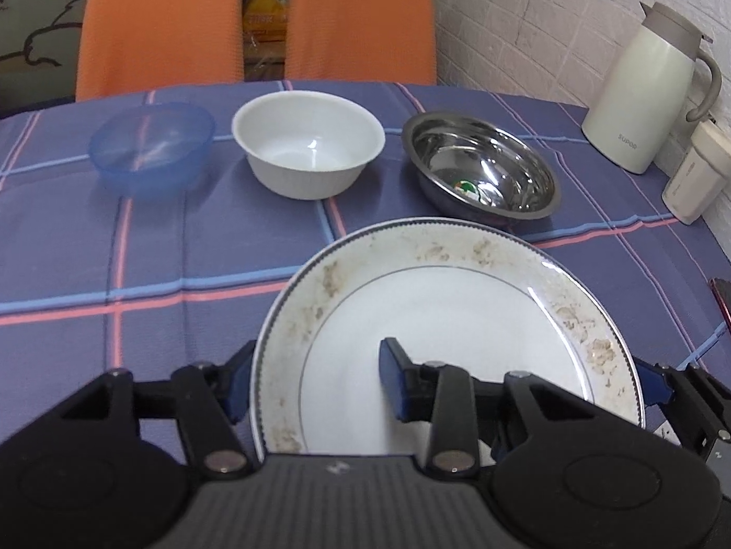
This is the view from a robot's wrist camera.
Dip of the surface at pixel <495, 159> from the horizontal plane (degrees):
36°
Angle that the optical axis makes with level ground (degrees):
51°
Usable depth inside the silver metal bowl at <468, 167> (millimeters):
33 mm
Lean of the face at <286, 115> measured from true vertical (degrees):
31°
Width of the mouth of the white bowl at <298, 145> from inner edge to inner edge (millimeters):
104 mm
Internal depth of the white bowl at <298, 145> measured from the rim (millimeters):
43 mm
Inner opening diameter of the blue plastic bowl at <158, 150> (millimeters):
90 mm
